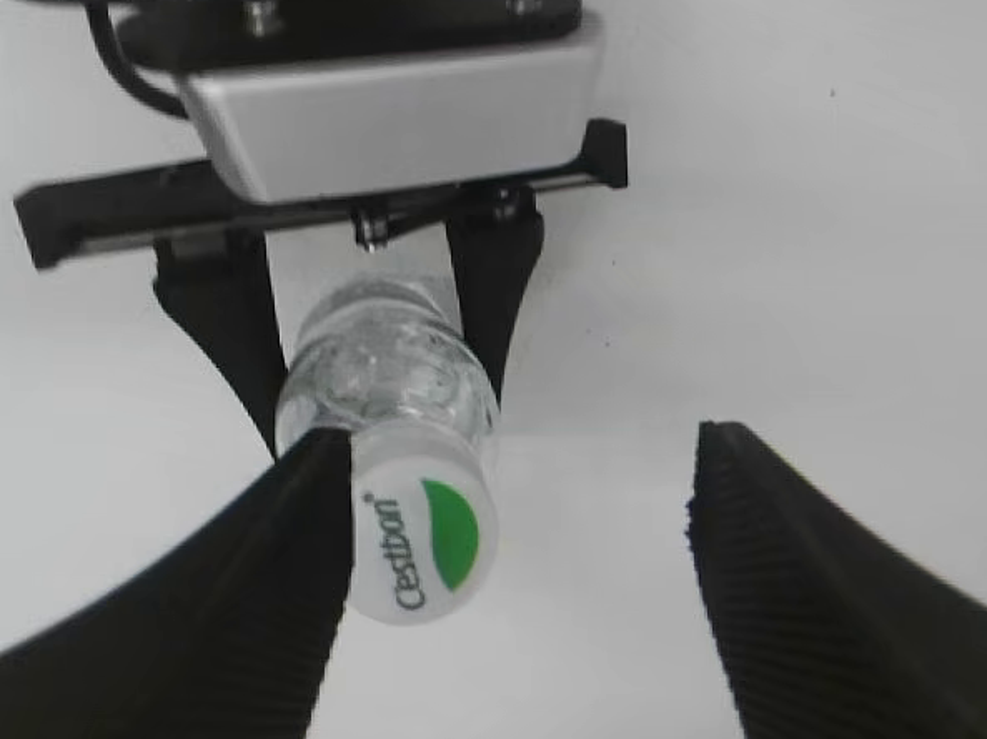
- need to line up on the cap at (426, 546), how much each way
In metres, please. Just the number. Use signs: + is right and down.
= [-0.018, 0.022]
- Project the fingertip-to-cap at (426, 546) vector onto the approach axis: how long is it? In metres, please. Just the number.
= 0.014
